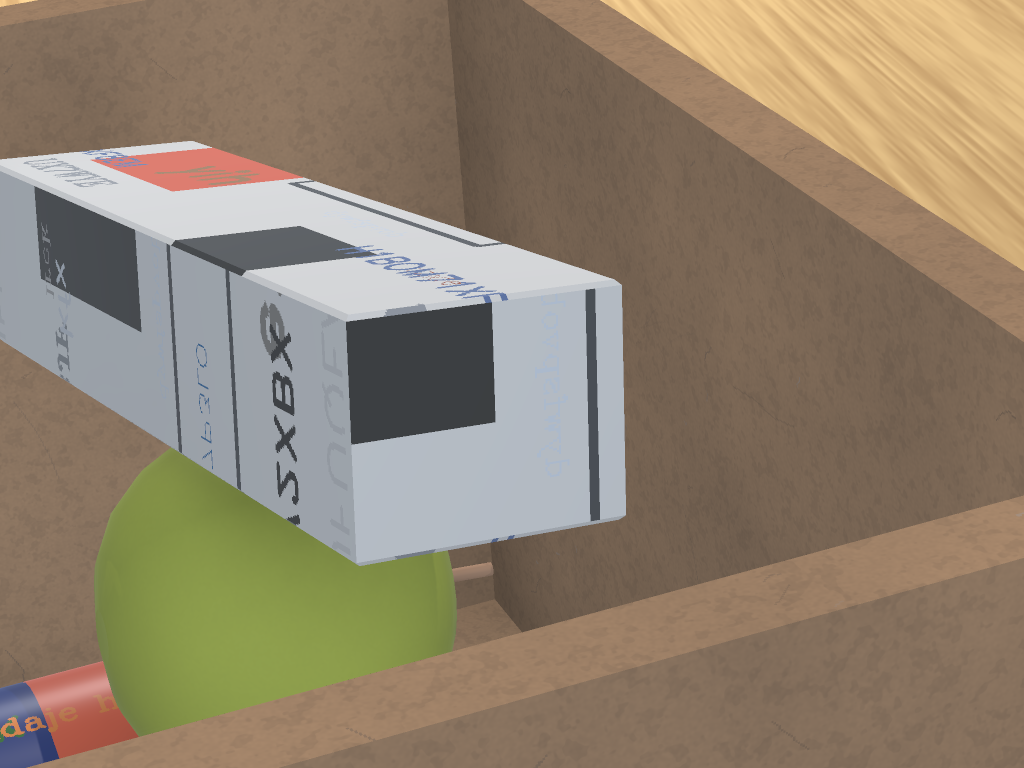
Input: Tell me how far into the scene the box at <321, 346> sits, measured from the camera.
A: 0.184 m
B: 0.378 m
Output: B
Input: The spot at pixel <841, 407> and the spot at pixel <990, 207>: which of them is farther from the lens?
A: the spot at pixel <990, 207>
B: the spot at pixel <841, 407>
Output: A
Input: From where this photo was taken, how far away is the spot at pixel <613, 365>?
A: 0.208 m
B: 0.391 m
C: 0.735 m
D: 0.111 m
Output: B
